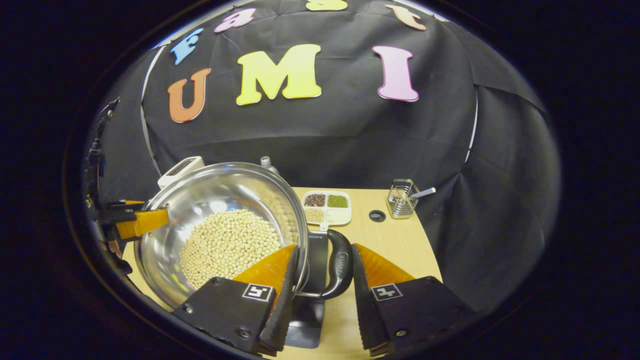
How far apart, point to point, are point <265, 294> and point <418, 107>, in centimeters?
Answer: ~73.2 centimeters
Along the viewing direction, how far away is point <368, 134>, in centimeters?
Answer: ~60.3 centimeters
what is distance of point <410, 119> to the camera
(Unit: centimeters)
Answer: ~53.3 centimeters
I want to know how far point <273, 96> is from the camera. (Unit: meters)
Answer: ~0.545 meters
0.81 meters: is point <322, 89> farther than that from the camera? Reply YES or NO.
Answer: NO
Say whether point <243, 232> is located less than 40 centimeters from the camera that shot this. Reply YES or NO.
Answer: YES
